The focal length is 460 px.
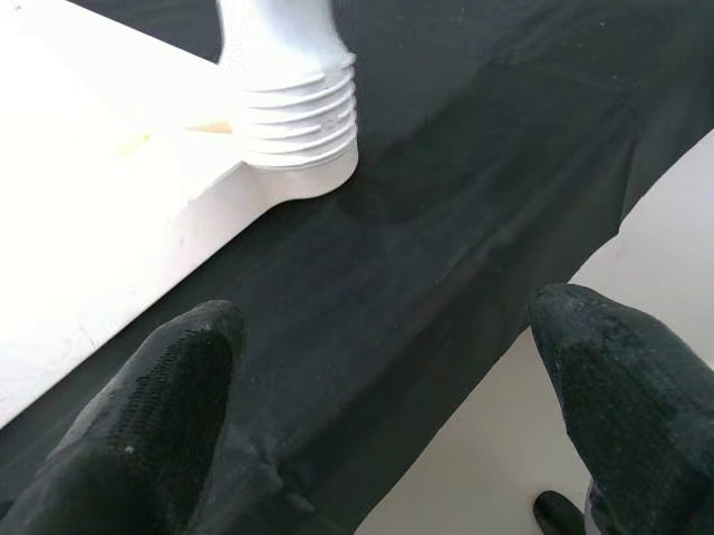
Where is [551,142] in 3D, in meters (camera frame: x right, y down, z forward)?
(0.101, -0.067, 0.237)

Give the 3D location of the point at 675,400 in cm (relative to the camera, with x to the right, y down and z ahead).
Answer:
(4.3, 1.8, 6.1)

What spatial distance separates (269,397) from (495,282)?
114 mm

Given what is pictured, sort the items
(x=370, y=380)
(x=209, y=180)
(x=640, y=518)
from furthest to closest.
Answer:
1. (x=209, y=180)
2. (x=370, y=380)
3. (x=640, y=518)

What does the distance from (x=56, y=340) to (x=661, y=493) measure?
19.3 centimetres

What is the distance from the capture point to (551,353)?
0.288 ft

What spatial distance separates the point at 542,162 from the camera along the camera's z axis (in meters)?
0.23

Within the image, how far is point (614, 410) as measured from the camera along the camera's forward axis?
71 mm

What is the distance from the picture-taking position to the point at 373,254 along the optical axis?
20.5cm

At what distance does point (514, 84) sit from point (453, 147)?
69 millimetres

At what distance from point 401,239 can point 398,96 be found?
0.378 feet

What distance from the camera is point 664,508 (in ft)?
0.20

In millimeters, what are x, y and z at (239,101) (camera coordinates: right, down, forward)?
(-50, -69, 187)

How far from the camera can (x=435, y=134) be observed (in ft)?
0.82

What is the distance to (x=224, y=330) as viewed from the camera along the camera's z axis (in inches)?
3.37

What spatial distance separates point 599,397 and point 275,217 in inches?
6.91

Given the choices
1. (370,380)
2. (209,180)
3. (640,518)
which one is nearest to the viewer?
(640,518)

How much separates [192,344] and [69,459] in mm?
24

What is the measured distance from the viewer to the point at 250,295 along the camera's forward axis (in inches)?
7.80

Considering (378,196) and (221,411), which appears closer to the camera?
(221,411)

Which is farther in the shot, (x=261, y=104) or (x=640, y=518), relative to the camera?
(x=261, y=104)

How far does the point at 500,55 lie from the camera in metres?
0.29
